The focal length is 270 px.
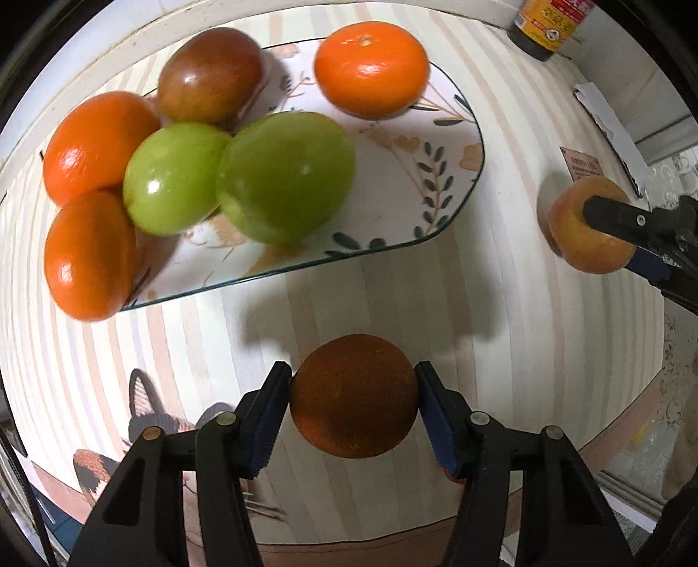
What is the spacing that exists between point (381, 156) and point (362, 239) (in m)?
0.057

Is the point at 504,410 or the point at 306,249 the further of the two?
the point at 504,410

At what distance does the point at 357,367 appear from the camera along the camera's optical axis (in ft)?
0.300

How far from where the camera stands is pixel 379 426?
85 millimetres

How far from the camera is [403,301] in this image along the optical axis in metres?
0.140

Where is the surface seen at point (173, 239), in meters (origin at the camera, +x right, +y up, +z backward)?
(-0.100, 0.032, -0.125)

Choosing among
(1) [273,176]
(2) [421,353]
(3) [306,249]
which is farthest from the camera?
(2) [421,353]

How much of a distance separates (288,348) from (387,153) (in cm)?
12.0

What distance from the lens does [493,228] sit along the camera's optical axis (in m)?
0.145

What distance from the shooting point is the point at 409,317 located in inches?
5.50

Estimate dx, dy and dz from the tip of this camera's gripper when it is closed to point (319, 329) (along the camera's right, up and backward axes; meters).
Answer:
(-0.016, 0.017, -0.006)

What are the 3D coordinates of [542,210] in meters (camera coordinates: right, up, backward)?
(0.136, 0.061, -0.149)

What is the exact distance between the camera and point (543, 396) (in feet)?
0.474

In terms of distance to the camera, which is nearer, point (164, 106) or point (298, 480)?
point (164, 106)

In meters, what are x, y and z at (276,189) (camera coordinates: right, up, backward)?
(-0.025, 0.036, -0.082)

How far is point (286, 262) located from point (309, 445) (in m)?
0.102

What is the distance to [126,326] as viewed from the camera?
129 millimetres

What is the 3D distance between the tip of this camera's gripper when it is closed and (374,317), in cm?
2.8

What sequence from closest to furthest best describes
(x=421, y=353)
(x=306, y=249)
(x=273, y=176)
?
1. (x=273, y=176)
2. (x=306, y=249)
3. (x=421, y=353)

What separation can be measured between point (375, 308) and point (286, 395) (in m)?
0.064

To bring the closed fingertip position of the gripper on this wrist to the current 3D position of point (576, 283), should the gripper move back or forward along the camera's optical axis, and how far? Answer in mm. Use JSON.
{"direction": "forward", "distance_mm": 19}

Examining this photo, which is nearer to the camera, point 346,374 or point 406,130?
point 346,374

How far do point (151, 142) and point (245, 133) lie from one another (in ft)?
0.161

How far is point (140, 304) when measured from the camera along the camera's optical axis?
4.05 inches

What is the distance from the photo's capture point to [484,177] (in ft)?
0.479

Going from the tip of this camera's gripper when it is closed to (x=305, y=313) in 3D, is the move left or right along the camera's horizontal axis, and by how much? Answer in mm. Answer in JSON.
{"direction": "left", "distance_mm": 23}
